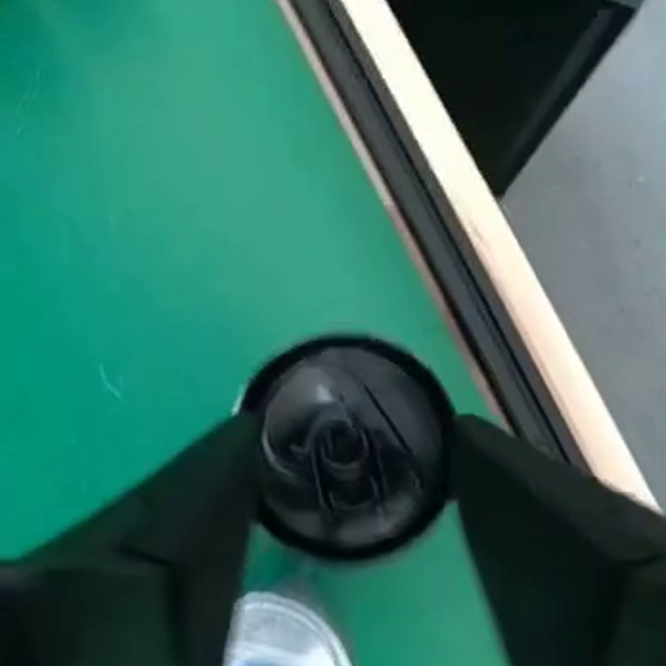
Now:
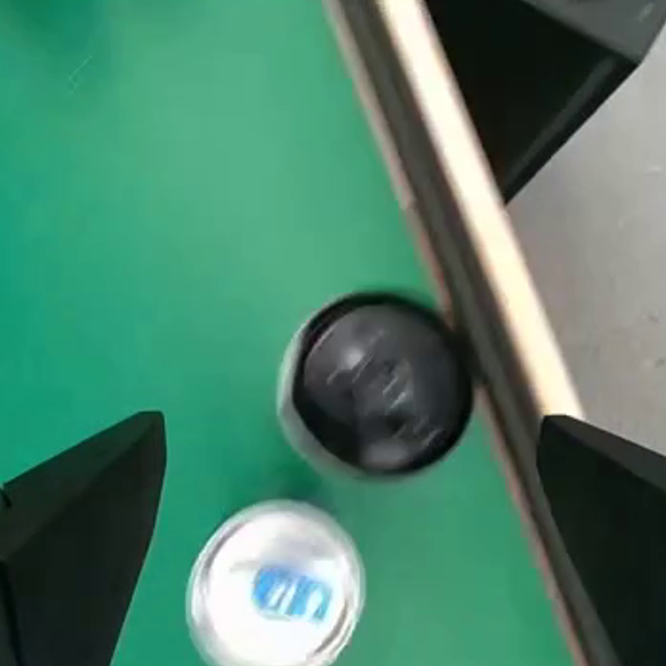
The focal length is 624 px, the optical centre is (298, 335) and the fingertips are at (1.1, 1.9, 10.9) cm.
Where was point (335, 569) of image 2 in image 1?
[320, 660]
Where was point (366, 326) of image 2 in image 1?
[318, 371]
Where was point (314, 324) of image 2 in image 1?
[259, 385]
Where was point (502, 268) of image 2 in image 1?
[499, 264]
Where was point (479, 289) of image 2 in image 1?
[477, 288]
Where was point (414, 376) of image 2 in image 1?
[383, 418]
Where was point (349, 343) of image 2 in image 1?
[301, 395]
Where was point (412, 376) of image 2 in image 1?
[380, 418]
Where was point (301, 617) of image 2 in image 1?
out of view
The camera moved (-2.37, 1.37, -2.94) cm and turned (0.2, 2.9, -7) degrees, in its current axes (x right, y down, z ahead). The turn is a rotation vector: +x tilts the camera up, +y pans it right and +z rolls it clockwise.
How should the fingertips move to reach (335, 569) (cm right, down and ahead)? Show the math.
In image 1: (320, 660)
Lens distortion: small
Without the rotation = (320, 660) rotated by (-0.2, -2.9, 7) degrees = (248, 661)
Disparity in y = 661 - 569 = 92 px
Pixels from centre = 661 - 335 = 326 px
Depth = (focal length * move down - pixels from centre * move ahead) / disparity = (624 * 1.37 - 326 * (-2.94)) / 92 = (854.88 - (-958.44)) / 92 = 1813.32 / 92 = 19.7 cm
Right of the camera = (x - centre x) * depth / focal length = (335 - 298) * 19.7 / 624 = 1.2 cm
Down from the camera = (y - centre y) * depth / focal length = (569 - 335) * 19.7 / 624 = 7.4 cm
Offset = (right, down, depth) - fingertips = (1.2, 7.4, 19.7) - (1.1, 1.9, 10.9) = (0.1, 5.5, 8.8) cm
Would closing now pinch that exact spot? no
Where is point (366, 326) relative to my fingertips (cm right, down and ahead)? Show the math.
In image 1: (318, 371)
Lens distortion: small
Without the rotation = (318, 371) rotated by (-0.2, -2.9, 7) degrees = (282, 373)
Disparity in x = 282 - 366 = -84 px
Pixels from centre = 282 - 298 = -16 px
Depth = (focal length * move right - pixels from centre * move ahead) / disparity = (624 * (-2.37) - (-16) * (-2.94)) / (-84) = (-1478.88 - 47.04) / (-84) = -1525.92 / (-84) = 18.2 cm
Right of the camera = (x - centre x) * depth / focal length = (366 - 298) * 18.2 / 624 = 2.0 cm
Down from the camera = (y - centre y) * depth / focal length = (326 - 335) * 18.2 / 624 = -0.3 cm
Offset = (right, down, depth) - fingertips = (2.0, -0.3, 18.2) - (1.1, 1.9, 10.9) = (0.9, -2.2, 7.3) cm
Would closing now pinch that exact spot? no
